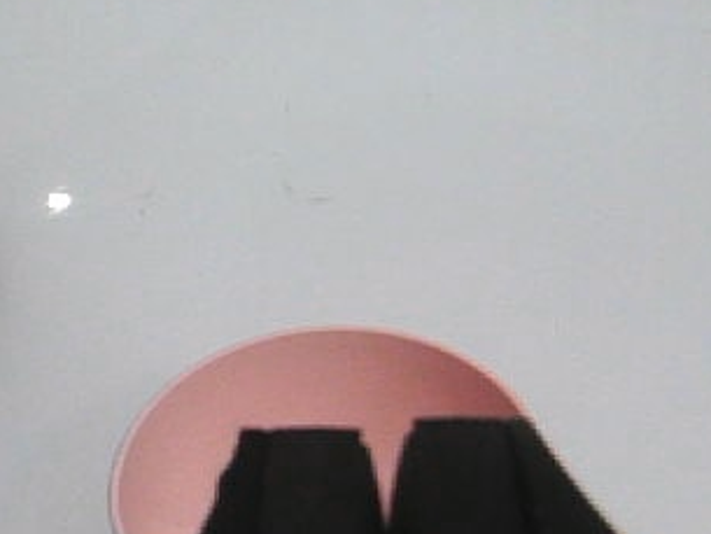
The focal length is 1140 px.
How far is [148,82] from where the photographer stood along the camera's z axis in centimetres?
71.3

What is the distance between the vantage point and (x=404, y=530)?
93mm

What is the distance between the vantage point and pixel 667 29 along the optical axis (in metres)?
0.765

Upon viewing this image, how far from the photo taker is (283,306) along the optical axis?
0.522 metres

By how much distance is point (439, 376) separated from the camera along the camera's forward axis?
0.402 m

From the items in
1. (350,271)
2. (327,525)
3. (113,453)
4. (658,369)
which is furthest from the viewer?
(350,271)

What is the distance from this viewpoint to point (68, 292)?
0.532m

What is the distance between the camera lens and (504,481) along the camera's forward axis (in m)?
0.096

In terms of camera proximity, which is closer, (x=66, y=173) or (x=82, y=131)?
(x=66, y=173)

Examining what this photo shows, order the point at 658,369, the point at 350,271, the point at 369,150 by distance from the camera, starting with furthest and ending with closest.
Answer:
the point at 369,150 → the point at 350,271 → the point at 658,369

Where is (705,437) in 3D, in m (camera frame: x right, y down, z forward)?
(0.136, 0.066, 0.452)

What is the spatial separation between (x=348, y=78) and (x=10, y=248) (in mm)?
249

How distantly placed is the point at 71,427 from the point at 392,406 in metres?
0.134

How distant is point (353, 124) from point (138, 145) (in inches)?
4.87

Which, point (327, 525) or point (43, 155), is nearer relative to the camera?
point (327, 525)

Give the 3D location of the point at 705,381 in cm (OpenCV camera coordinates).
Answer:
(14.4, 4.7, 47.9)

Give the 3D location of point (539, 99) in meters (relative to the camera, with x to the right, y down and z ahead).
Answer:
(0.111, -0.101, 0.686)

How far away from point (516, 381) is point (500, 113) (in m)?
0.239

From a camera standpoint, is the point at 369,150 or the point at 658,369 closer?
the point at 658,369

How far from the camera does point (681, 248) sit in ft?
1.825

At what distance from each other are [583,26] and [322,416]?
446mm

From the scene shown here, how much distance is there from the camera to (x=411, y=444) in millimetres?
103

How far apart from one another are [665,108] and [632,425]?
0.278 metres
